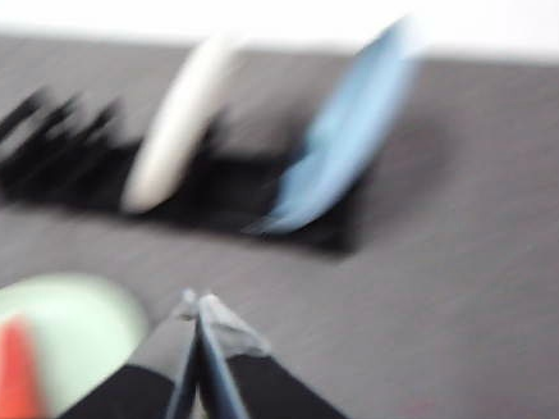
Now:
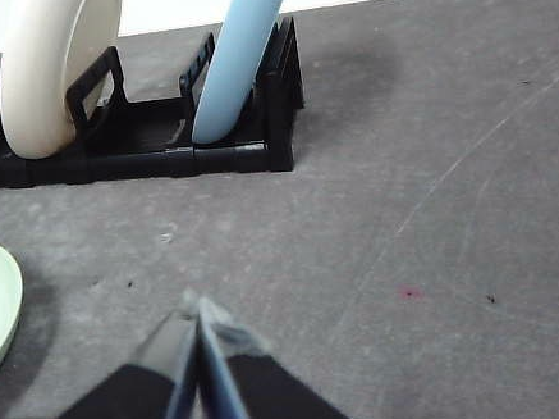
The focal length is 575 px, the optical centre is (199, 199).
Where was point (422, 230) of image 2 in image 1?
[450, 347]
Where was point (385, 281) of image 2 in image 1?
[415, 390]
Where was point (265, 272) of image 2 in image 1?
[326, 359]
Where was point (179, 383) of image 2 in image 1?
on the gripper
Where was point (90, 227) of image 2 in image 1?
[190, 280]
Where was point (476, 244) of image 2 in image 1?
[487, 371]
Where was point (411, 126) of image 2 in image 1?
[458, 233]
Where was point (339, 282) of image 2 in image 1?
[381, 383]
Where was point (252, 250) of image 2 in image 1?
[318, 336]
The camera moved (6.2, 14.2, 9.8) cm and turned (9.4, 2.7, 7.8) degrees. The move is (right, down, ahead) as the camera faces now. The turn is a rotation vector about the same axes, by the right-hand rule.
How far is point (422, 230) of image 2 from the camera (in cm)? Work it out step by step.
Same point in image 1: (450, 347)
Lens distortion: small
Corrected for the turn = (450, 347) rotated by (-9.4, -2.7, -7.8) degrees = (455, 413)
Disparity in y = 413 − 230 = 183 px
Pixels from centre = 413 − 199 = 214 px
Depth = (focal length × move down − pixels from centre × move ahead) ÷ disparity = (575 × 14.2 − 214 × 9.8) ÷ 183 = (8165 − 2097.2) ÷ 183 = 6067.8 ÷ 183 = 33.2 cm
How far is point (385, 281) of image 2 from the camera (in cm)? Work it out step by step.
Same point in image 1: (415, 390)
Lens distortion: small
Corrected for the turn = (415, 390) rotated by (-9.4, -2.7, -7.8) degrees = (429, 465)
Disparity in y = 465 − 281 = 184 px
Pixels from centre = 465 − 199 = 266 px
Depth = (focal length × move down − pixels from centre × move ahead) ÷ disparity = (575 × 14.2 − 266 × 9.8) ÷ 184 = (8165 − 2606.8) ÷ 184 = 5558.2 ÷ 184 = 30.2 cm
